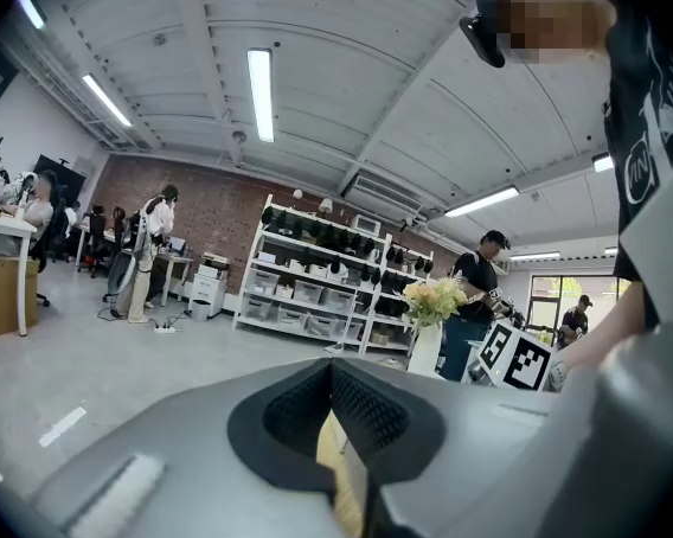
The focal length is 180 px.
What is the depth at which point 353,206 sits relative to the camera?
3.545m

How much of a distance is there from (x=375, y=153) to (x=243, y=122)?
2062 millimetres

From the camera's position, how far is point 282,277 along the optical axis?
2905 mm

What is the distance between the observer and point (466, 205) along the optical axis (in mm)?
2296

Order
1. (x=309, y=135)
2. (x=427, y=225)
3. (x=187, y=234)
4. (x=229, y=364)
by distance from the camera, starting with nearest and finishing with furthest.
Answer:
(x=229, y=364) < (x=309, y=135) < (x=187, y=234) < (x=427, y=225)

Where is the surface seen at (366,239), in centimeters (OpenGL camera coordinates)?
(50.0, 48.2, -291.7)

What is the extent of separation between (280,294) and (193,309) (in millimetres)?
1250

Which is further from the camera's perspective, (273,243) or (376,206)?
(376,206)

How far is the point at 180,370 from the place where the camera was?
1.031 meters

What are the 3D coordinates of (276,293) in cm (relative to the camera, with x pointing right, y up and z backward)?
(-88.5, -36.0, -254.3)

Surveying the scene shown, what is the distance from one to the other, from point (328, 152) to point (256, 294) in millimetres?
2252

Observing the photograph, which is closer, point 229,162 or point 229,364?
point 229,364

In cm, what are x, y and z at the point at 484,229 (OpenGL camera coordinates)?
(336.8, 91.0, -339.8)

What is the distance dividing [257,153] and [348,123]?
1898 mm

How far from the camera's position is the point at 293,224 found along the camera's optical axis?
262.1 centimetres

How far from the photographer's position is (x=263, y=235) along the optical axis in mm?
2544

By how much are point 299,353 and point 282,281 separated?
1236 mm

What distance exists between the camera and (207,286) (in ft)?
7.376

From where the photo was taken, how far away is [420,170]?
2438 mm

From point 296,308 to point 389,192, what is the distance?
2.513 m

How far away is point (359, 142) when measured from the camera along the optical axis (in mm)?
2229

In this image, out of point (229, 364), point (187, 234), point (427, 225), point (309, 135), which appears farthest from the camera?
point (427, 225)
